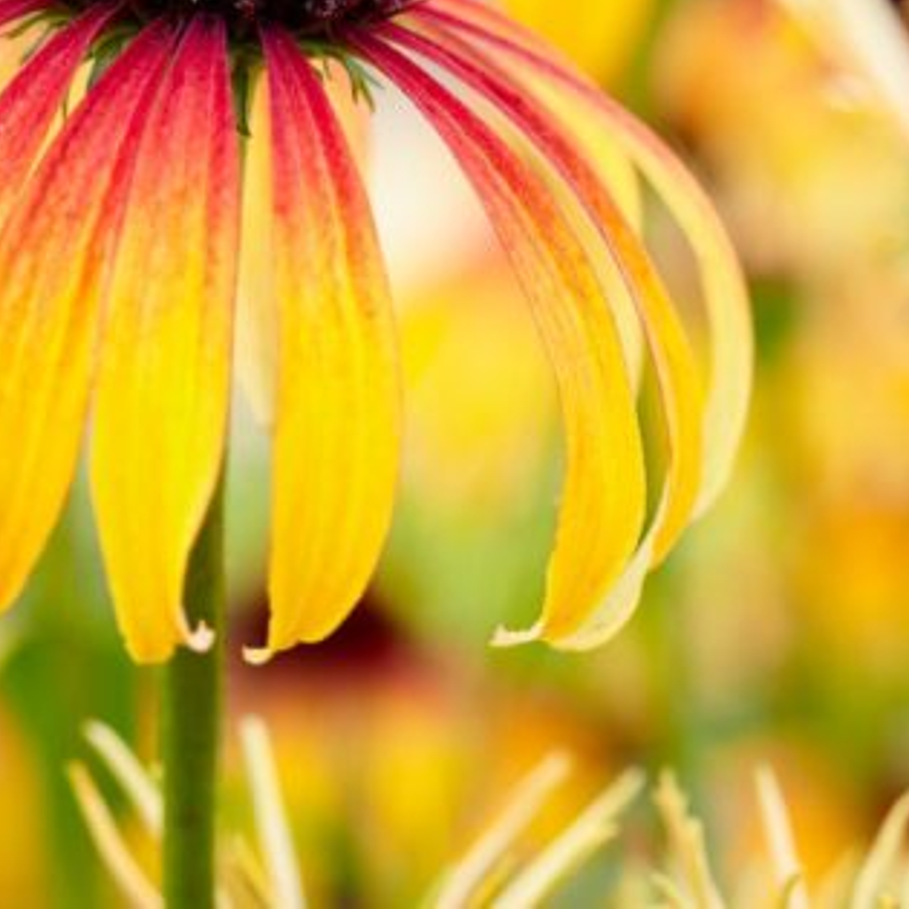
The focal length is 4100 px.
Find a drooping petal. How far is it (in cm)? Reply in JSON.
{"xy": [171, 347], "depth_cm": 25.7}
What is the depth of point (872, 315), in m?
0.537
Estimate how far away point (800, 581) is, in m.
0.493
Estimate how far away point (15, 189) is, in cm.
27.1
